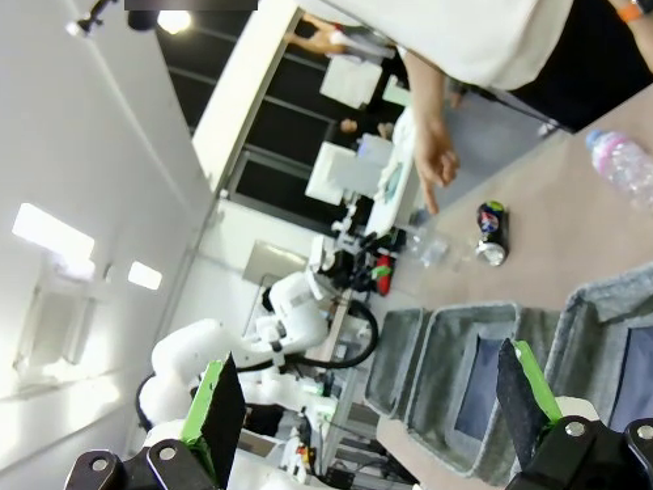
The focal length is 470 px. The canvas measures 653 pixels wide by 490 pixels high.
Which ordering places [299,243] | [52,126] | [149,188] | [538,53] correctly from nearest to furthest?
[538,53] → [52,126] → [149,188] → [299,243]

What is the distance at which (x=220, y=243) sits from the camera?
6.371 meters

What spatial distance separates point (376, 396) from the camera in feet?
3.559

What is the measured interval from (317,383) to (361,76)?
16.592ft

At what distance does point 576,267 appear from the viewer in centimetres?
55.9

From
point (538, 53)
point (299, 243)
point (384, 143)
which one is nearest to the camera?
point (538, 53)

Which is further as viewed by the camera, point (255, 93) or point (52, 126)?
point (255, 93)

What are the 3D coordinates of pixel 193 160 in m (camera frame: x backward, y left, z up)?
(-4.931, 1.422, 0.887)

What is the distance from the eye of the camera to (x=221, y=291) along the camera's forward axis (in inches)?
245.86

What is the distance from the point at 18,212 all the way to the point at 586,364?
2570mm

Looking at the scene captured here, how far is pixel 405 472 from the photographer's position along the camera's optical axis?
8.227 feet

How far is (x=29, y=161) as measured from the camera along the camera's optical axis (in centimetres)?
212.9

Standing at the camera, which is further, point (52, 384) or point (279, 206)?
point (279, 206)

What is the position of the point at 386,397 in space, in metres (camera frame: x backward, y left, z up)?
(-1.086, -0.138, -0.358)

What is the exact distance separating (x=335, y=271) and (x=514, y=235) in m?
0.466

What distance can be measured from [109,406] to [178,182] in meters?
2.344

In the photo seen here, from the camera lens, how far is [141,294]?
4543mm

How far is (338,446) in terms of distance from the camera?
242.9 cm

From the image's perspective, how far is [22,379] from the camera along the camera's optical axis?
2521mm

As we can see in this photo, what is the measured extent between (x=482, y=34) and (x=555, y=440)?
71.7 cm

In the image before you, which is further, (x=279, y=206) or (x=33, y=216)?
(x=279, y=206)

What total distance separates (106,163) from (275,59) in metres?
4.590

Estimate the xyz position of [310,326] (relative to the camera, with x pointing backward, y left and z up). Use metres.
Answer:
(-1.129, 0.038, -0.193)
